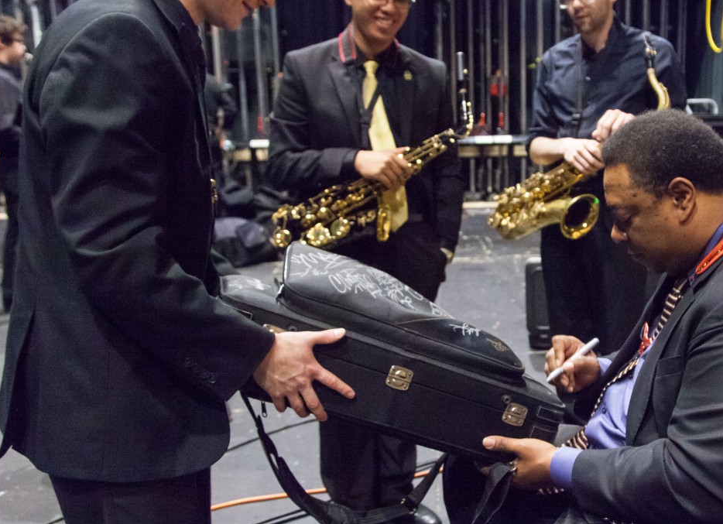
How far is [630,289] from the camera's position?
9.60 ft

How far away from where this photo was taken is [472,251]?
21.8 ft

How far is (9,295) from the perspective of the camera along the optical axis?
5366mm

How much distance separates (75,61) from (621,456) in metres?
1.05

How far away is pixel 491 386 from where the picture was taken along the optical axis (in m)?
1.41

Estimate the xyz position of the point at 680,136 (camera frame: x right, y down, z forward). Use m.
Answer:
(0.57, -0.22, 1.36)

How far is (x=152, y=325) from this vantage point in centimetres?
118

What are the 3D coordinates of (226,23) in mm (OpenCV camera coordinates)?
(-225, -400, 1340)

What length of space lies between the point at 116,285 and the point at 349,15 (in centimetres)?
699

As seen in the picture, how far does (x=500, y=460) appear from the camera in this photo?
4.82ft

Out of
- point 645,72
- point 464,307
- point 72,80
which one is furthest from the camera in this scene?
point 464,307

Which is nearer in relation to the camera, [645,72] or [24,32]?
[645,72]

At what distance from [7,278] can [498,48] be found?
213 inches

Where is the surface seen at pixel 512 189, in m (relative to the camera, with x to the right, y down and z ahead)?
(0.65, -0.31, 3.35)

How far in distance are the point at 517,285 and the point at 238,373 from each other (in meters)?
4.48

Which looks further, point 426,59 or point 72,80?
point 426,59

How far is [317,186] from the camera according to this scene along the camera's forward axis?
8.50ft

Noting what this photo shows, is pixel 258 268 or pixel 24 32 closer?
pixel 24 32

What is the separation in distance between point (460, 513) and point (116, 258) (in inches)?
38.7

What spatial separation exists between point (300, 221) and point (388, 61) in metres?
0.59

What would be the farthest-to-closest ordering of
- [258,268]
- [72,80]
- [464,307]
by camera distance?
[258,268] > [464,307] > [72,80]

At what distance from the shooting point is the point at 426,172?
253 centimetres

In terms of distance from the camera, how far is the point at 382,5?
2.27m
